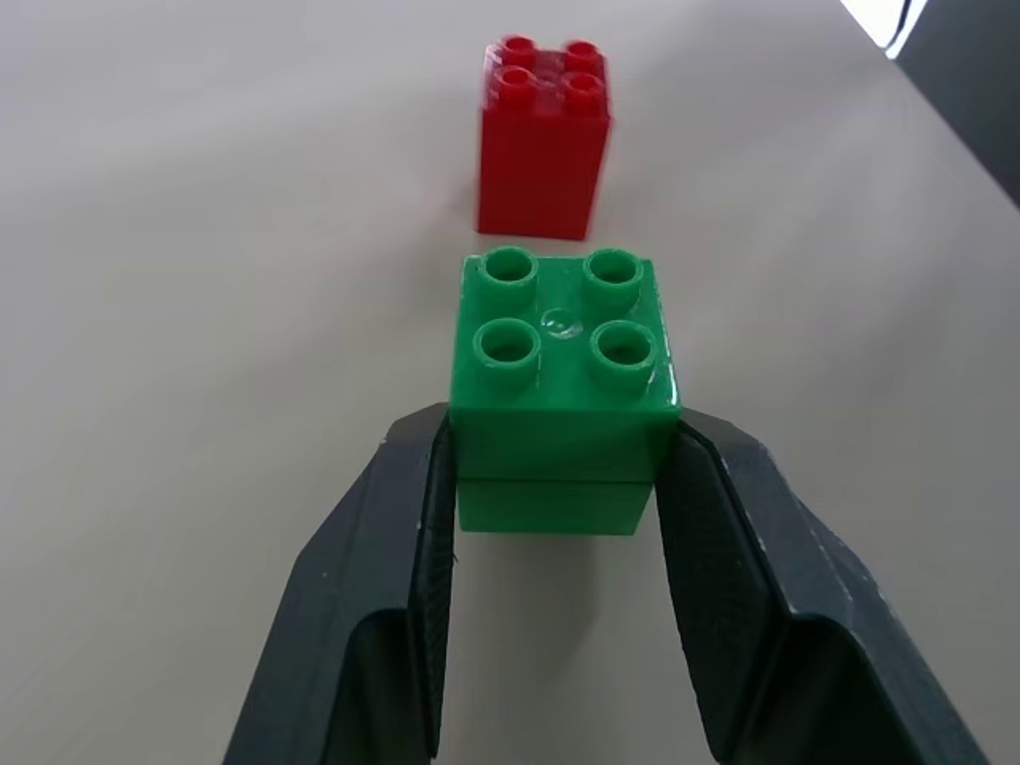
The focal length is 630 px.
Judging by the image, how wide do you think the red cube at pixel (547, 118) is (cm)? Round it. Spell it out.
Three centimetres.
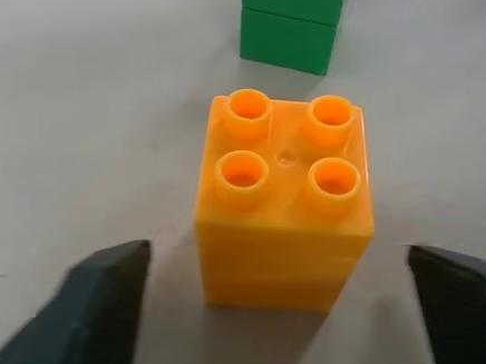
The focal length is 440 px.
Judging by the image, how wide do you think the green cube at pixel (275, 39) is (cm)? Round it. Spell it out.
Two centimetres.
